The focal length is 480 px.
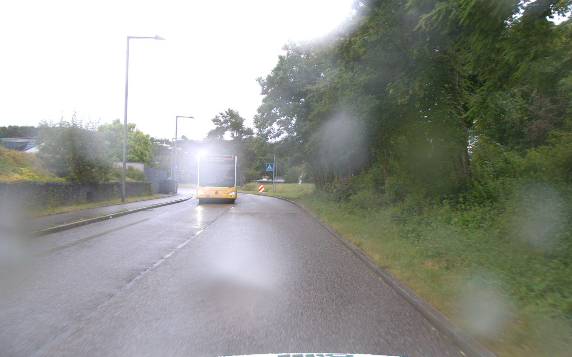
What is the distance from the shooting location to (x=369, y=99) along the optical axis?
12.9 metres

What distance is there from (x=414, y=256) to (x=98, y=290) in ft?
17.3

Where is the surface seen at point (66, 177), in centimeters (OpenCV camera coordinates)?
(-986, 9, 2116)

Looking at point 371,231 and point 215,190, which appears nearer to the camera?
point 371,231

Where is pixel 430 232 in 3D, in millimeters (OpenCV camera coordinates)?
(2936, 1140, 10116)

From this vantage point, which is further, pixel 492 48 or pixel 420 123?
pixel 420 123

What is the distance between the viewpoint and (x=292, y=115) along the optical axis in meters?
35.7

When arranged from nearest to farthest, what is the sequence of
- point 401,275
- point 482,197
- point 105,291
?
point 105,291, point 401,275, point 482,197

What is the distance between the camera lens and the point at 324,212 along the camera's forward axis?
19653 mm

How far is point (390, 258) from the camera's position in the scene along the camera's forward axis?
8464 millimetres

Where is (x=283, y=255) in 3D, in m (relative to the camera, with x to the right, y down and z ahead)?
(-0.14, 1.51, 9.49)

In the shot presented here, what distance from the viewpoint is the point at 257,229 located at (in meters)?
14.5

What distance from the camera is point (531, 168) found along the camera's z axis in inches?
544

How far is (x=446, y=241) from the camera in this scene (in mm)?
7785

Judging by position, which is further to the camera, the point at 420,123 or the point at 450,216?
the point at 420,123

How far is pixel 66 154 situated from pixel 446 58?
1626 centimetres

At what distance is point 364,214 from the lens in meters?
17.2

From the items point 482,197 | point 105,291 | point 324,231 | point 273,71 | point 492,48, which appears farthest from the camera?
point 273,71

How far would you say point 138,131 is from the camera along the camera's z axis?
4771cm

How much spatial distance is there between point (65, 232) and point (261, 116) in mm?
22391

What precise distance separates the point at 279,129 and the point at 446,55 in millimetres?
23098

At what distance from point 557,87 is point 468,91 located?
235 inches

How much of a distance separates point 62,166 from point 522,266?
19.8 meters
